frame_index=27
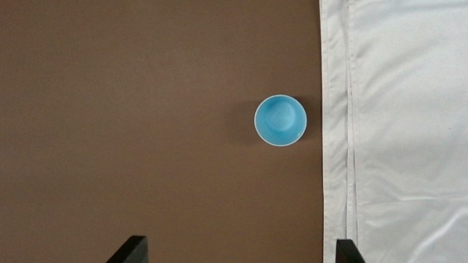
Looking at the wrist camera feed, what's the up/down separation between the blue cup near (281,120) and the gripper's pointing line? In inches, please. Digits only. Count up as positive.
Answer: 1.9
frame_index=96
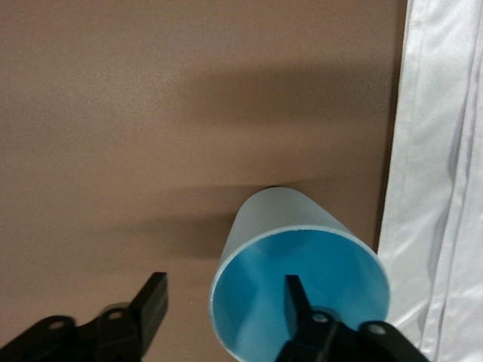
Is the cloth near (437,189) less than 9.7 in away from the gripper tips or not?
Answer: yes
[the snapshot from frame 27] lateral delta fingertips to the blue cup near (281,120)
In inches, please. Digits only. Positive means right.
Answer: 1.6
